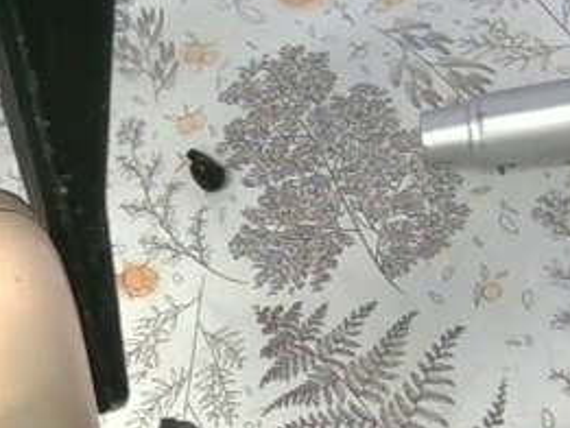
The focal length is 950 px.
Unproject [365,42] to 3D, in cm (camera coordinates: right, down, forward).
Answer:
(3.6, -8.4, 50.6)

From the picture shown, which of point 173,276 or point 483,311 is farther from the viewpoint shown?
point 173,276

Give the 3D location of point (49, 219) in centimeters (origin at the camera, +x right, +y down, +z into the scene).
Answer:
(-3.7, 0.1, 14.7)

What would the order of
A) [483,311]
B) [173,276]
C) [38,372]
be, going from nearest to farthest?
[38,372]
[483,311]
[173,276]

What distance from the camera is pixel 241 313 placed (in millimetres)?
442

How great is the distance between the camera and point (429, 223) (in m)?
0.443

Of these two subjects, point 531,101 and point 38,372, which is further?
point 531,101

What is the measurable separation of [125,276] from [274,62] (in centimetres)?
13.8

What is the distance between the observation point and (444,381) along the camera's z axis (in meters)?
0.402

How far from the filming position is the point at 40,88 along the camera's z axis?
0.138m

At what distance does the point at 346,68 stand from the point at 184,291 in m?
0.139

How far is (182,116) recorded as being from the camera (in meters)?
0.514

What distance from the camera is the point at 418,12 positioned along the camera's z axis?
506mm

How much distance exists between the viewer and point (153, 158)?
0.504 metres

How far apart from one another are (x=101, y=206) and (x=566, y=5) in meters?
0.379

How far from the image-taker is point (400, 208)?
450 millimetres

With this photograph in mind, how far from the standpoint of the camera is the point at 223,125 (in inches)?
19.83

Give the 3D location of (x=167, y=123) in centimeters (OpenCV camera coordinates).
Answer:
(-6.5, -4.8, 51.5)

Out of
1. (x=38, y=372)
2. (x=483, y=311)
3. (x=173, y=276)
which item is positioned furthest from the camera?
(x=173, y=276)

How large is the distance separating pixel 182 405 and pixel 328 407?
0.066 metres

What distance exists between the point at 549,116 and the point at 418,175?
6.1cm

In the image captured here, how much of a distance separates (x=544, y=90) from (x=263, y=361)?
0.160 m
